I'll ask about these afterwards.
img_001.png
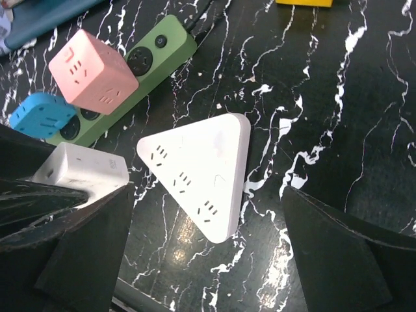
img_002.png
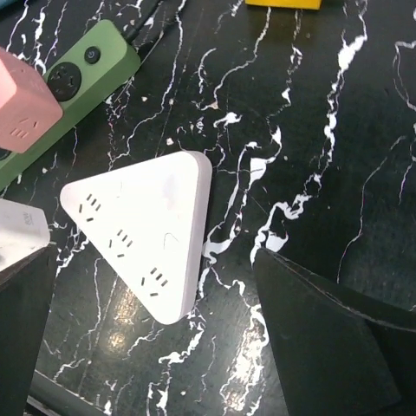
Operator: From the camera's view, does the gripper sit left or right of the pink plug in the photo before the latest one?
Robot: right
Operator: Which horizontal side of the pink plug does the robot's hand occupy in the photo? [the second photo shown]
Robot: right
